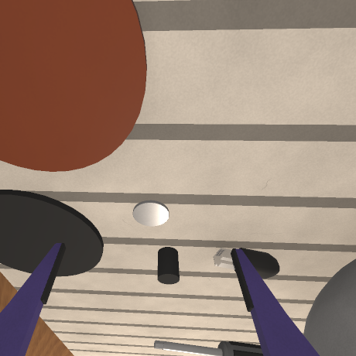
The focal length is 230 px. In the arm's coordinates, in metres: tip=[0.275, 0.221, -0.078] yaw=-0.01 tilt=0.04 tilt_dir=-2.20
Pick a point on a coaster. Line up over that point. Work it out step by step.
Coaster: at (30, 230)
Going straight down, the gripper lands at: (149, 227)
Error right in the picture ≈ -0.077 m
Error up in the picture ≈ -0.004 m
Picture right, in the arm's axes = (cos(yaw), sin(yaw)) = (cos(-0.01), sin(-0.01)) = (1.000, -0.010)
Picture up, in the arm's axes = (-sin(yaw), cos(yaw)) = (0.010, 1.000)
Move = error right · picture right + error up · picture up = -0.077 · (1.000, -0.010) + (-0.004) · (0.010, 1.000) = (-0.077, -0.003) m
New position = tip + move = (0.275, 0.221) + (-0.077, -0.003) = (0.198, 0.218) m
Length of the move = √((-0.077)² + (-0.003)²) = 0.077 m
Already lined up (within 0.02 m)? 0.077 ≥ 0.02, so no
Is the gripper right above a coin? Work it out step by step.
Coin: at (151, 213)
Going straight down, the gripper lands at: (149, 227)
Error right in the picture ≈ 0.001 m
Error up in the picture ≈ 0.017 m
Picture right, in the arm's axes = (cos(yaw), sin(yaw)) = (cos(-0.01), sin(-0.01)) = (1.000, -0.010)
Picture up, in the arm's axes = (-sin(yaw), cos(yaw)) = (0.010, 1.000)
Move = error right · picture right + error up · picture up = 0.001 · (1.000, -0.010) + 0.017 · (0.010, 1.000) = (0.001, 0.017) m
New position = tip + move = (0.275, 0.221) + (0.001, 0.017) = (0.276, 0.238) m
Length of the move = √(0.001² + 0.017²) = 0.017 m
Lined up (within 0.02 m)? 0.017 < 0.02, so yes
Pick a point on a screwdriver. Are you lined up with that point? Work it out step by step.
Screwdriver: at (223, 351)
Going straight down, the gripper lands at: (149, 227)
Error right in the picture ≈ 0.092 m
Error up in the picture ≈ -0.211 m
Picture right, in the arm's axes = (cos(yaw), sin(yaw)) = (cos(-0.01), sin(-0.01)) = (1.000, -0.010)
Picture up, in the arm's axes = (-sin(yaw), cos(yaw)) = (0.010, 1.000)
Move = error right · picture right + error up · picture up = 0.092 · (1.000, -0.010) + (-0.211) · (0.010, 1.000) = (0.090, -0.212) m
New position = tip + move = (0.275, 0.221) + (0.090, -0.212) = (0.365, 0.009) m
Length of the move = √(0.090² + (-0.212)²) = 0.230 m
Lined up (within 0.02 m)? 0.230 ≥ 0.02, so no
